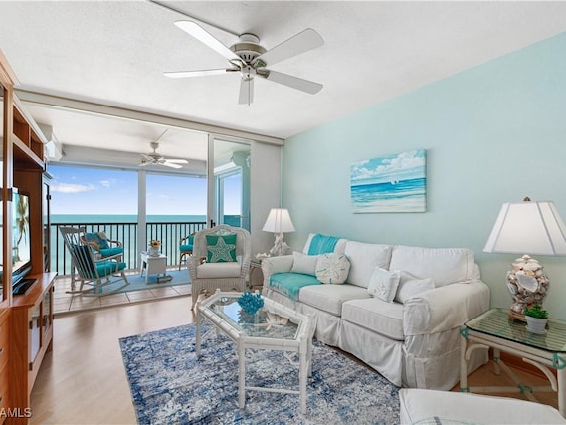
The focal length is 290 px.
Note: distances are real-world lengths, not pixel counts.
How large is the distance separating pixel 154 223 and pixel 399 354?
5.83 m

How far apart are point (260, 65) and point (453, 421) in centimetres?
226

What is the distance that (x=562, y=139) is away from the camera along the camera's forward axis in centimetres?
205

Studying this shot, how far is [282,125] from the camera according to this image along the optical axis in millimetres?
4234

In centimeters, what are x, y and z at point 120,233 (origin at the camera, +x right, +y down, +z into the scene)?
(-346, 44, 615)

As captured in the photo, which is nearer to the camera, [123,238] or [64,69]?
[64,69]

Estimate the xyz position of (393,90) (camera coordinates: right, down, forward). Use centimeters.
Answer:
(114, -126, 298)

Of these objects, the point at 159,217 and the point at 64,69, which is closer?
the point at 64,69

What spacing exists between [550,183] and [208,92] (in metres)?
3.05

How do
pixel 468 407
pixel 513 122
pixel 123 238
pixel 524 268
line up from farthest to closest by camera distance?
pixel 123 238 → pixel 513 122 → pixel 524 268 → pixel 468 407

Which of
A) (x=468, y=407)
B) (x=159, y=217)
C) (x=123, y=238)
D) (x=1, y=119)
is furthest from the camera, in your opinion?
(x=159, y=217)

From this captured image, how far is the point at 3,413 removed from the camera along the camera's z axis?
4.73 feet

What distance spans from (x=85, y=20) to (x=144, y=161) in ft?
12.5

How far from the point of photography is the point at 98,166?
586cm

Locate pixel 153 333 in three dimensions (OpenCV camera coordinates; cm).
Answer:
(-127, 119, 282)

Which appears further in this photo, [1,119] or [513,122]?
[513,122]

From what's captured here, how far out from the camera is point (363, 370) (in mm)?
2174

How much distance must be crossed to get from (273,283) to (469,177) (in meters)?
2.19

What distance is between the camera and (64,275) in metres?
5.35

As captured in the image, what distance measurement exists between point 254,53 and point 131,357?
2.54m

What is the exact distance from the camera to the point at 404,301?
2.15 meters

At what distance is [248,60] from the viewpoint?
6.86ft

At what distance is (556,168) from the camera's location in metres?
2.08
